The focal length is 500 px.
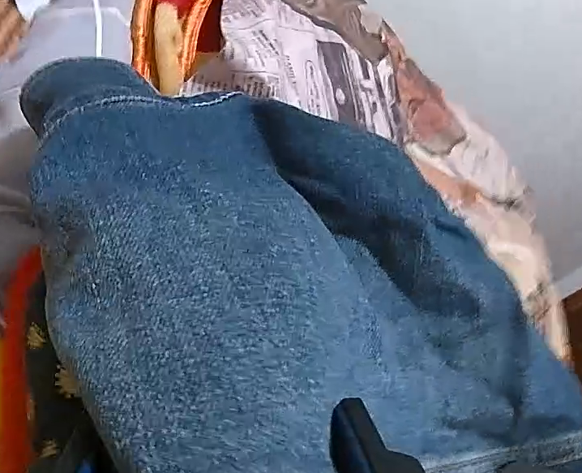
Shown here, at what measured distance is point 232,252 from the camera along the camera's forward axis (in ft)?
0.421

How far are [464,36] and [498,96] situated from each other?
0.241m

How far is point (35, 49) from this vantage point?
26.6 centimetres

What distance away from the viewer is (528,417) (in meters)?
0.190

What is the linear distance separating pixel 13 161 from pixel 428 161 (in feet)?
1.517

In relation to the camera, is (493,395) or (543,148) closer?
(493,395)

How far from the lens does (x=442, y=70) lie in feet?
4.370

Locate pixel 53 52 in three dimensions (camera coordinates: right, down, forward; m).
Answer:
(-0.140, -0.117, 0.264)

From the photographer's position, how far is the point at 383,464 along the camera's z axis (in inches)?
3.42

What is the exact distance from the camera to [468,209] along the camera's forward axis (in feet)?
1.931

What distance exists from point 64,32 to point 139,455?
28.4 centimetres

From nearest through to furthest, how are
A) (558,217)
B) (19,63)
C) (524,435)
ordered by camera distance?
(524,435), (19,63), (558,217)

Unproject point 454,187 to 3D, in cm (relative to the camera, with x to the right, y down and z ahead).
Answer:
(20.2, -6.3, 59.1)

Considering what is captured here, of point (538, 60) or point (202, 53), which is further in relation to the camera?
point (538, 60)

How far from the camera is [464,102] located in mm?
1419

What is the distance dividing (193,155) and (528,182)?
1.765 metres

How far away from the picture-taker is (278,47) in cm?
33.1

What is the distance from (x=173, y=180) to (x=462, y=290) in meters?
0.122

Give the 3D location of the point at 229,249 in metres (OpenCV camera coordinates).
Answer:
(-0.016, 0.003, 0.129)

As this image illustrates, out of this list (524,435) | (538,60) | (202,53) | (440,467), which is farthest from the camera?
(538,60)

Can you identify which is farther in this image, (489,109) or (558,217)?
(558,217)

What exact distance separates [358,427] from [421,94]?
1.836ft

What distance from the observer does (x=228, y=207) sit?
14.1 centimetres
